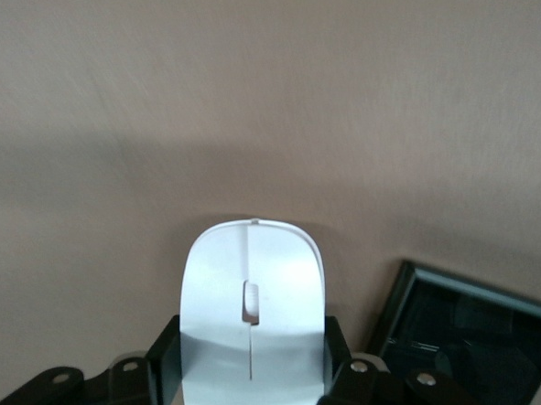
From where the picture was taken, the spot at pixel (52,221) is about 6.4 in away.
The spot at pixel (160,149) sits 6.1 in from the camera.
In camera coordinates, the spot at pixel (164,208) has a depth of 6.3 in.
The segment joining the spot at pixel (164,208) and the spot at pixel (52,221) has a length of 2.1 in.
